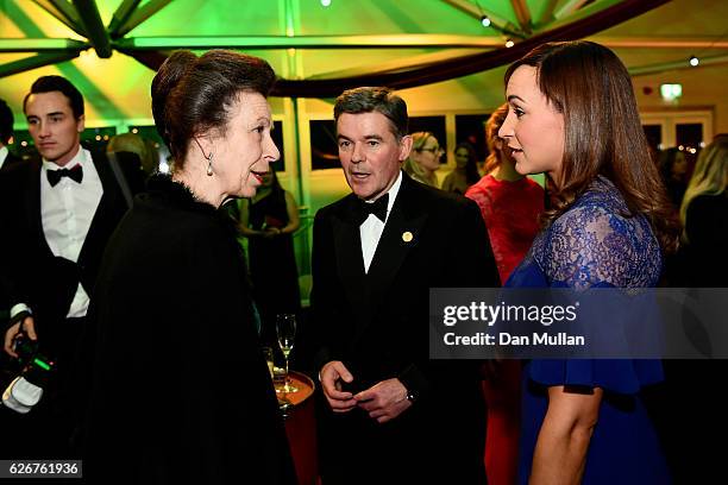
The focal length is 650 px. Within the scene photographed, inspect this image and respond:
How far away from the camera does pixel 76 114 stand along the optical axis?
3.21m

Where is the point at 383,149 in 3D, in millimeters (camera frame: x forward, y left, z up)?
(2258, -68, 323)

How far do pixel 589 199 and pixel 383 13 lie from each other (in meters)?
7.67

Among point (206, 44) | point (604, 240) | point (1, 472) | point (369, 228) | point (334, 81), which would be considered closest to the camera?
point (604, 240)

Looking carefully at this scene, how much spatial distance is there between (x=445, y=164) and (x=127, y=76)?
418cm

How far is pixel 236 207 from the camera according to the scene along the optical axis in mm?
6465

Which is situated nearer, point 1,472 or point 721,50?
point 1,472

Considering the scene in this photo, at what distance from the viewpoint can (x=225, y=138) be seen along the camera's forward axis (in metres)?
1.48

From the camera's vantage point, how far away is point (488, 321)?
7.79 ft

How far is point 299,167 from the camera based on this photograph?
8.38 meters

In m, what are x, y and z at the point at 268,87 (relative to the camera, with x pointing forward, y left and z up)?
(1.58, 0.23, 0.38)

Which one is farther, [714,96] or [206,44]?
[714,96]

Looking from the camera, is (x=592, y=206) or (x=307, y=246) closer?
(x=592, y=206)

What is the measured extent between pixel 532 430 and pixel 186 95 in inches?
45.3

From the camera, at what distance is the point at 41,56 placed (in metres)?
6.01

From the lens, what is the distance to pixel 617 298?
1375 mm

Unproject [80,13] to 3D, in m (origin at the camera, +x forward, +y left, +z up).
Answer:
(4.78, 2.08, 1.68)

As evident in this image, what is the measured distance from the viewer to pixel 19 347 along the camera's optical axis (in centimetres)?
274

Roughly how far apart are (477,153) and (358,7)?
246 cm

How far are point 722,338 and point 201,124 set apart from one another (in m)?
4.24

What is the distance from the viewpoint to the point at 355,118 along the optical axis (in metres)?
2.28

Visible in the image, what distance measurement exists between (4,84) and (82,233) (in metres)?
5.51

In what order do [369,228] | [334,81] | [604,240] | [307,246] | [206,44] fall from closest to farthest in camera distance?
[604,240], [369,228], [206,44], [334,81], [307,246]
